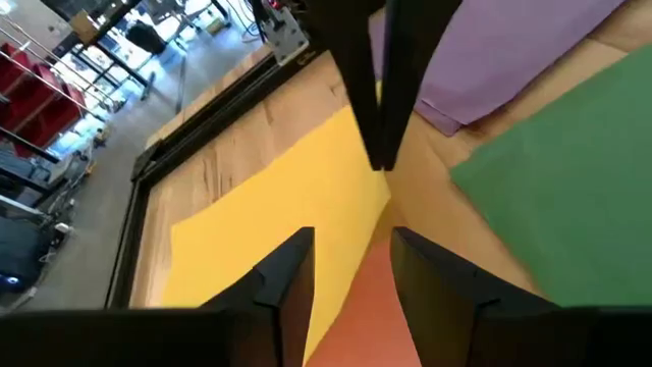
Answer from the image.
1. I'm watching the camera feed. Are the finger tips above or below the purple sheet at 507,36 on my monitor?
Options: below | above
below
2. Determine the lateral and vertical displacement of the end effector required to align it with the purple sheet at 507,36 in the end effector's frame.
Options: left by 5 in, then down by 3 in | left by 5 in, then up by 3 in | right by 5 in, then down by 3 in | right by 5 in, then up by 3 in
right by 5 in, then up by 3 in
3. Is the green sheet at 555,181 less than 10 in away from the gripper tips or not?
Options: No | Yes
Yes
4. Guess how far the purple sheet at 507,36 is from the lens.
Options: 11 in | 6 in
11 in
